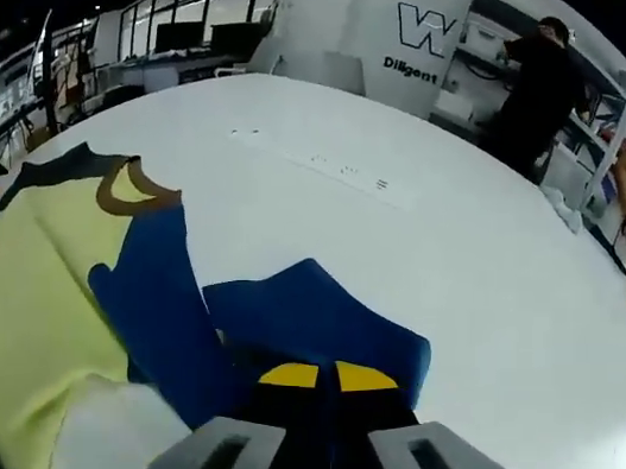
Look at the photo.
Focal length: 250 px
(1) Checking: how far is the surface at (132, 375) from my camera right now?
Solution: about 0.093m
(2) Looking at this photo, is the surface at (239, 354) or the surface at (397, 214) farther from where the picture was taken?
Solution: the surface at (397, 214)
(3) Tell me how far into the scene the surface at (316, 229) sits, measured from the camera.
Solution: about 0.211m
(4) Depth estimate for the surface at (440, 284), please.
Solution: about 0.188m
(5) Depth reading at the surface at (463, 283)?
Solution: about 0.194m
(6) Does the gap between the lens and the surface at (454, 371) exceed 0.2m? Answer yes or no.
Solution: no
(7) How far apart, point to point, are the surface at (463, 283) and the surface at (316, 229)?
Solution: about 0.142m
